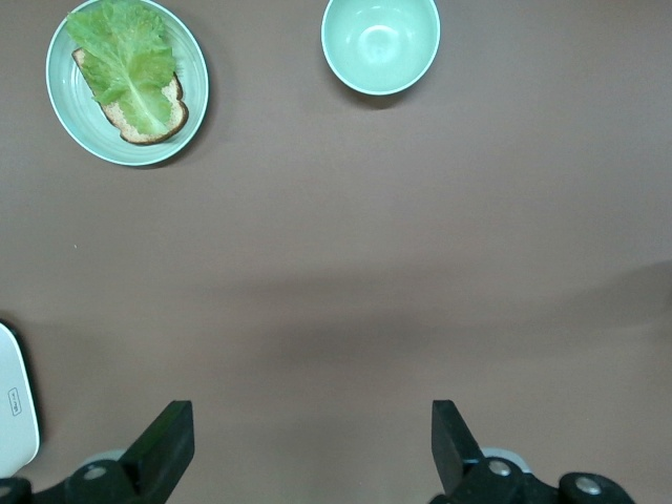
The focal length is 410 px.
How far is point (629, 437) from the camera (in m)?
0.601
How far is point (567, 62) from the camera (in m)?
0.510
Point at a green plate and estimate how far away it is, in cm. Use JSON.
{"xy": [64, 114], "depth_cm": 50.6}
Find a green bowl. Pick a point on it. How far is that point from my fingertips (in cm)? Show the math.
Where the fingertips would meet: at (313, 410), depth ≈ 16.4 cm
Green bowl: at (379, 44), depth ≈ 50.1 cm
Forward = object depth - fingertip depth = 50.1 - 16.4 = 33.7 cm
Right of the fingertips ≈ 6.0 cm
Down from the fingertips ≈ -32.4 cm
Total distance = √(forward² + right² + down²) = √(33.7² + 6.0² + (-32.4)²) = 47.1 cm
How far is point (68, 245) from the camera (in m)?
0.558
